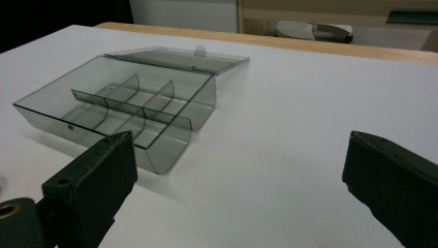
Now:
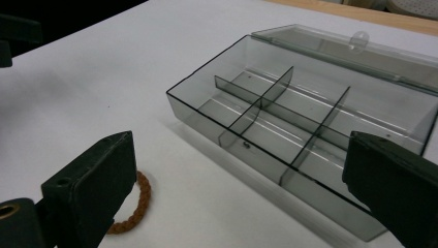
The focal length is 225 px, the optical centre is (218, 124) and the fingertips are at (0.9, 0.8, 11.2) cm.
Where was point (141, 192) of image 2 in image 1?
out of view
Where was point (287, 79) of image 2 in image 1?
[135, 84]
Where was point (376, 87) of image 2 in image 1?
[184, 77]
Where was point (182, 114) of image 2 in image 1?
[40, 123]
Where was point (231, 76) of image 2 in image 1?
[93, 90]
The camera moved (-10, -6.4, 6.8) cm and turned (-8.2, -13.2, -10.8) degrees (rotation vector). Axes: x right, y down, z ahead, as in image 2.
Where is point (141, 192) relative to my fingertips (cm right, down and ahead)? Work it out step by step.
Same point in image 1: out of view, so can't triangulate
Estimated depth ≈ 18.5 cm
Right of the camera = (x - centre x) × depth / focal length = (141 - 218) × 18.5 / 225 = -6.3 cm
Down from the camera = (y - centre y) × depth / focal length = (192 - 124) × 18.5 / 225 = 5.6 cm
Offset = (right, down, depth) - fingertips = (-6.3, 5.6, 18.5) - (0.9, 0.8, 11.2) = (-7.2, 4.8, 7.3) cm
Between the fingers? no
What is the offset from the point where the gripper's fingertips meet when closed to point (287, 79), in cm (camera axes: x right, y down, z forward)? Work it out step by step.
Same point in image 1: (135, 84)
Lens distortion: small
Without the rotation = (135, 84) rotated by (8.2, 13.2, 10.8) degrees = (200, 43)
Disparity in x = 200 - 287 = -87 px
Pixels from centre = 200 - 218 = -18 px
Depth = (focal length × move right - pixels from centre × move ahead) / disparity = (225 × (-10) - (-18) × 6.8) / (-87) = (-2250 - (-122.4)) / (-87) = -2127.6 / (-87) = 24.5 cm
Right of the camera = (x - centre x) × depth / focal length = (287 - 218) × 24.5 / 225 = 7.5 cm
Down from the camera = (y - centre y) × depth / focal length = (79 - 124) × 24.5 / 225 = -4.9 cm
Offset = (right, down, depth) - fingertips = (7.5, -4.9, 24.5) - (0.9, 0.8, 11.2) = (6.6, -5.7, 13.3) cm
Between the fingers? no
